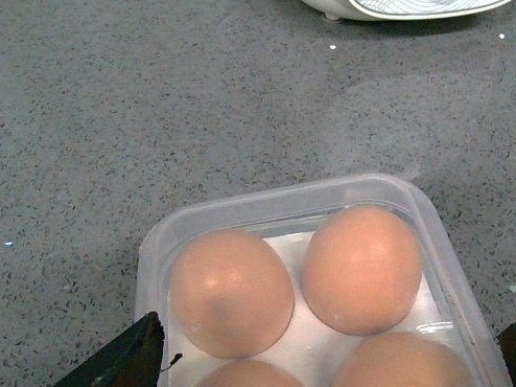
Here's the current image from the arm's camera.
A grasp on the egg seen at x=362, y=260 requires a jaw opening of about 4 cm.
